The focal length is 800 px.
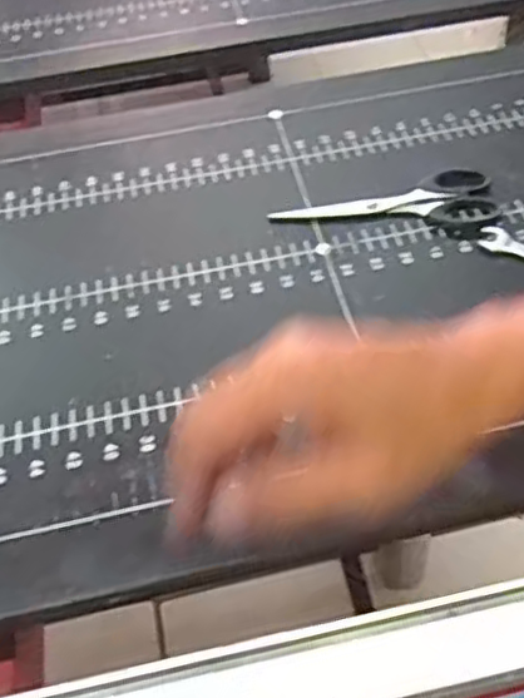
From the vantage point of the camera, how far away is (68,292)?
0.521 m

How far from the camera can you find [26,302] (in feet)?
1.704

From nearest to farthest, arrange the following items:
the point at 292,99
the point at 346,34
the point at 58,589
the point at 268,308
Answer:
1. the point at 58,589
2. the point at 268,308
3. the point at 292,99
4. the point at 346,34

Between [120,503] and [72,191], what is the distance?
10.54 inches

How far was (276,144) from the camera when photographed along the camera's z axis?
23.91 inches

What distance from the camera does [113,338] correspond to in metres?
0.494

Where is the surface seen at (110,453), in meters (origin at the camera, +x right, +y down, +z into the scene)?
(-0.082, 0.056, 0.442)

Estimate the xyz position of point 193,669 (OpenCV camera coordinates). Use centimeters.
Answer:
(-2.8, 13.2, 34.2)

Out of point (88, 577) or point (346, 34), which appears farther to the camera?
point (346, 34)

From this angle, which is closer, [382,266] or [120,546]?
[120,546]

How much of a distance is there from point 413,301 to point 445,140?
0.552 ft

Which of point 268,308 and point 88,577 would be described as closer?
point 88,577

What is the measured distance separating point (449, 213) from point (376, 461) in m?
0.296

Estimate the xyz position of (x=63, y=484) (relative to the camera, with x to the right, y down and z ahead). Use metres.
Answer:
(-0.105, 0.071, 0.433)

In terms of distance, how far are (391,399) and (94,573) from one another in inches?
7.37

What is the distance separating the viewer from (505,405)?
30.4 cm

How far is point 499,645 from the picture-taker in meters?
0.356

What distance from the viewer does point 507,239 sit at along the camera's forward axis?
0.517m

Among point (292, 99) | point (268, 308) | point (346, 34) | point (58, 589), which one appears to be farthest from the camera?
point (346, 34)

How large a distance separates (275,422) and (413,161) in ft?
1.133

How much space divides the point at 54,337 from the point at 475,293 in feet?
0.875

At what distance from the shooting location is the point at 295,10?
74.7 cm

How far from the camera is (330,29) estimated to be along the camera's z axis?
2.376 feet
